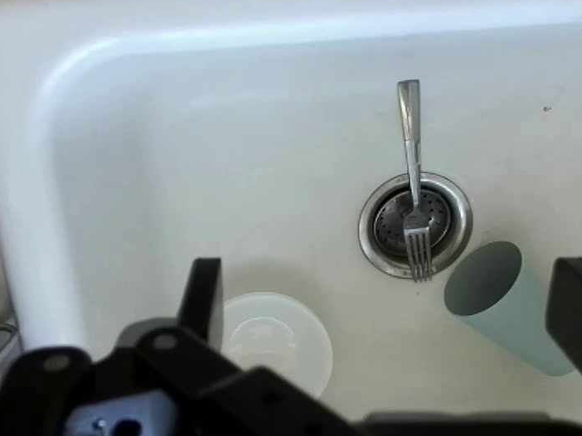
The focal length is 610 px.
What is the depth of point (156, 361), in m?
0.110
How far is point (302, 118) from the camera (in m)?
0.552
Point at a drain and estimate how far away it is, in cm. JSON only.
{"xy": [388, 205], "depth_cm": 58.3}
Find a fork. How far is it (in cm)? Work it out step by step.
Pixel: (418, 219)
Endpoints: (410, 80), (419, 281)
Span in pixels = √((419 − 410)² + (281 − 80)²) = 201 px
True span ≈ 19.7 cm
Distance = focal length × true span / span in pixels = 610 × 19.7 / 201 = 59.8 cm
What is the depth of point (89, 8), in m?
0.356
